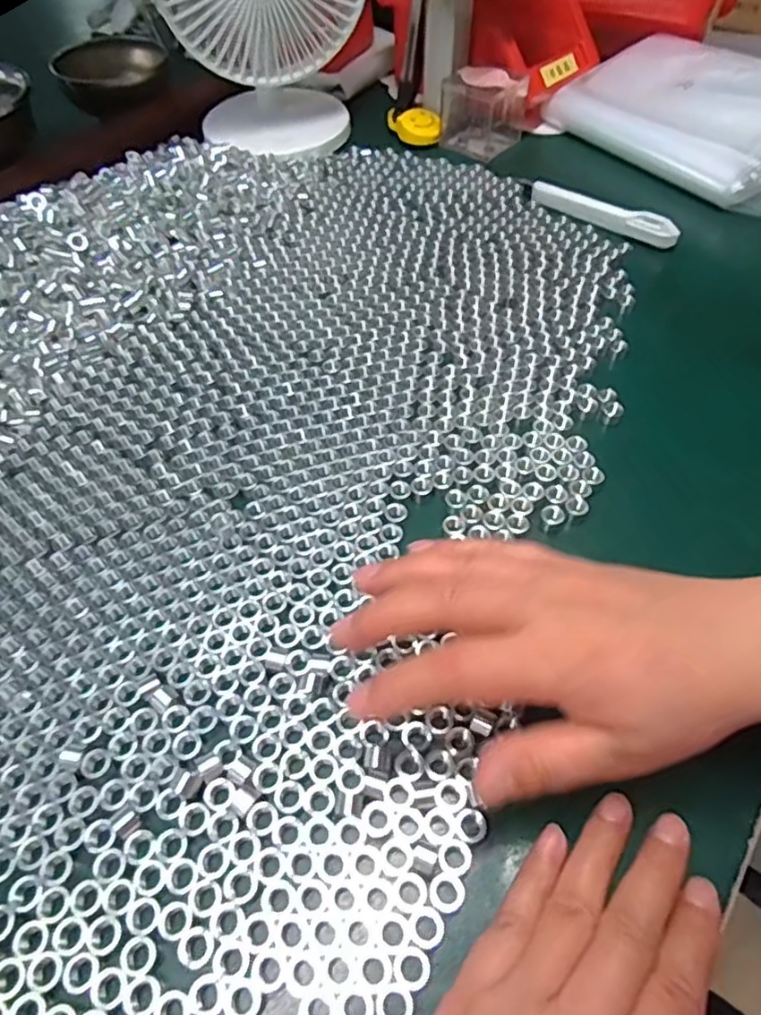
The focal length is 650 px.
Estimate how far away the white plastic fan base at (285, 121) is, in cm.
59.7
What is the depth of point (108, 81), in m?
0.611
